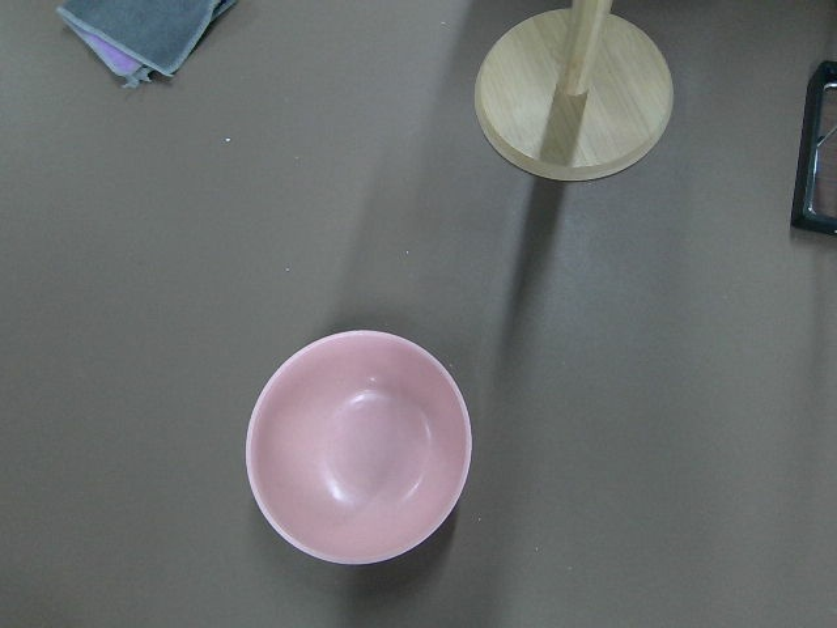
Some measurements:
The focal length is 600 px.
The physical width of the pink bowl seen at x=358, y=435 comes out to 5.3 in.
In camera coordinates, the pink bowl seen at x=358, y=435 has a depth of 16.2 in.
